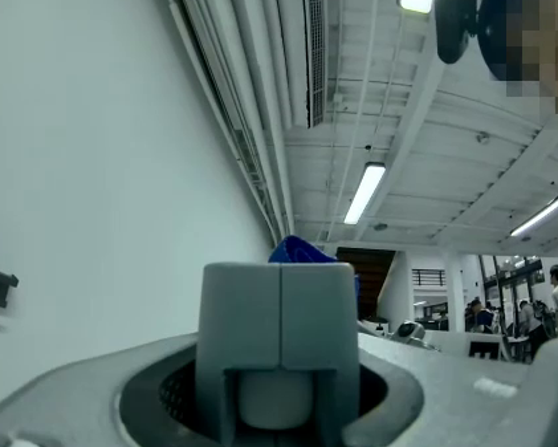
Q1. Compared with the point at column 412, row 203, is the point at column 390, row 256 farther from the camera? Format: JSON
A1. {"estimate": true}

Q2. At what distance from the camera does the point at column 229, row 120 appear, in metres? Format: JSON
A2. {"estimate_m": 1.60}

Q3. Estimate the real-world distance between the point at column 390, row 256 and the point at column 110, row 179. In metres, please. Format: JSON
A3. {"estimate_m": 4.61}

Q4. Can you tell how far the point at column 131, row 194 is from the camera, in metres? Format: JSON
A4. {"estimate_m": 0.83}

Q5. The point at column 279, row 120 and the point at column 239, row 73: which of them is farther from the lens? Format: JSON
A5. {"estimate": "point at column 279, row 120"}

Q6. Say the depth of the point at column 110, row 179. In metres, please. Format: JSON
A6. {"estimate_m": 0.70}

